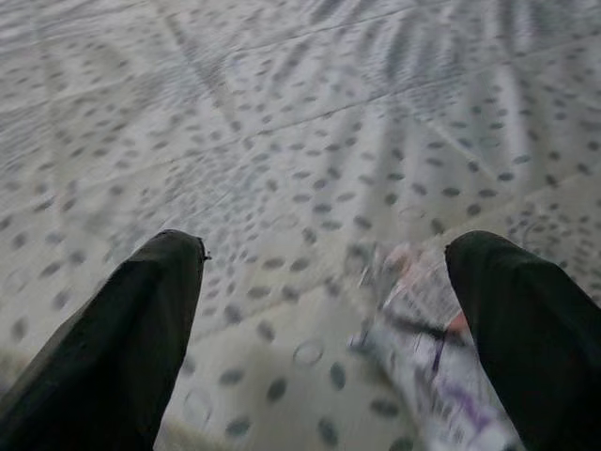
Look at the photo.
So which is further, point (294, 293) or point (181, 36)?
It would be point (181, 36).
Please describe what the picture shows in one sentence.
Two dark gripper fingers are held over a pale cloth patterned with grey spots, with a crumpled, shiny-looking wrapper lying near the right finger.
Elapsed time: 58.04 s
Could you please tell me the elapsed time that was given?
58.04 s
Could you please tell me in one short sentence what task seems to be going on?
The gripper seems to be reaching down to pick up a crumpled wrapper.
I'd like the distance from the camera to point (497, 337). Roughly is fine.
Estimated at 8 cm.
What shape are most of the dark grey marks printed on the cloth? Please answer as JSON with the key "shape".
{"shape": "oval"}
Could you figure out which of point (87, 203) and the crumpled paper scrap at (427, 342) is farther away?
Point (87, 203) lies farther out.
